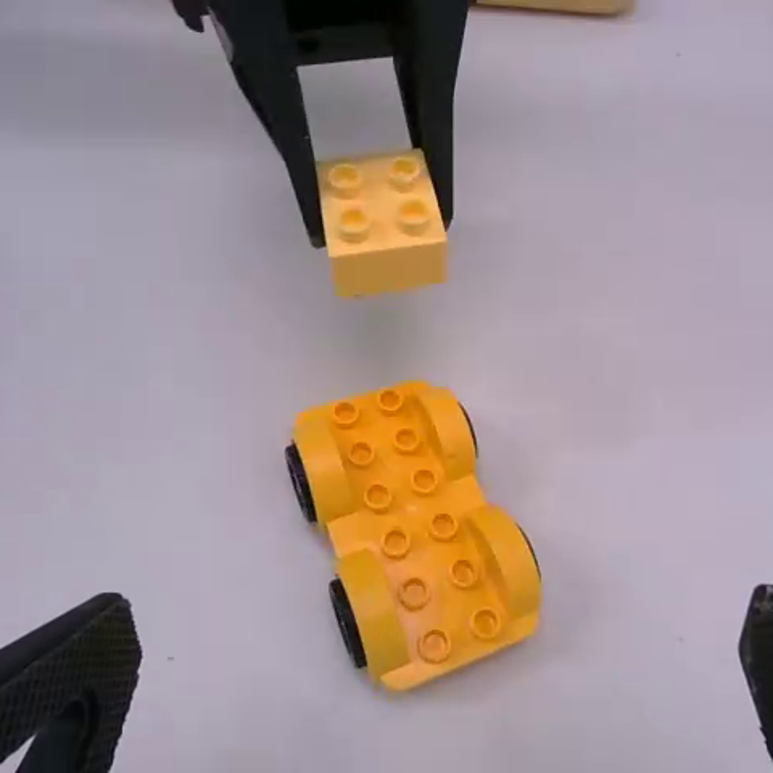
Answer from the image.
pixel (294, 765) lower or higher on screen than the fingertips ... Lower
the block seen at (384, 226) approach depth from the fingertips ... 11 centimetres
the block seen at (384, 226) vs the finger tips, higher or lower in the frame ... Higher
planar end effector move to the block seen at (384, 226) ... Left: 1 centimetre, then up: 4 centimetres
